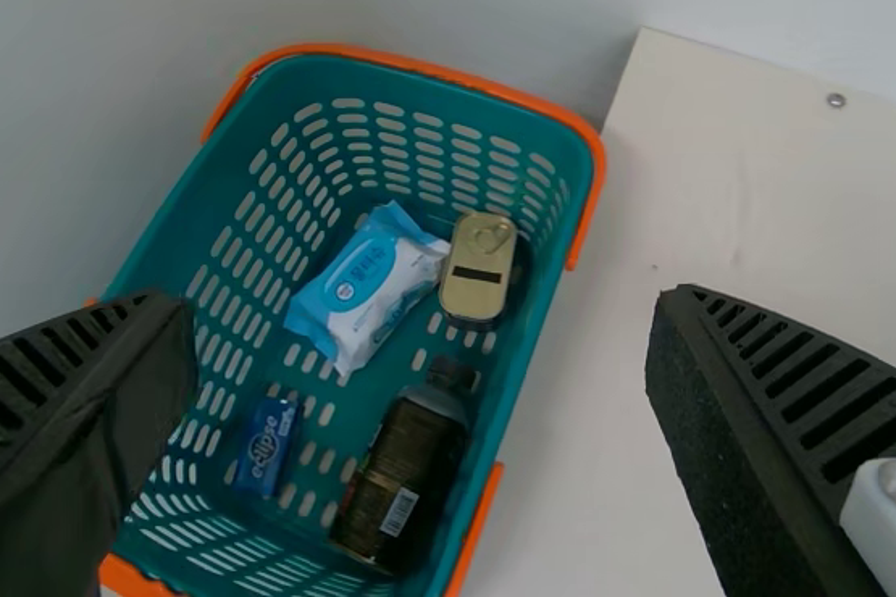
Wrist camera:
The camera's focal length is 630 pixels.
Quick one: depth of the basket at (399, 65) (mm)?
479mm
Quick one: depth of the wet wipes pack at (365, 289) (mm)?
540mm
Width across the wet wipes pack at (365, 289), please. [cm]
7.8cm
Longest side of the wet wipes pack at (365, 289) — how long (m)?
0.141m
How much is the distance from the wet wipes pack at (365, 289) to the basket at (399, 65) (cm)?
18.8cm
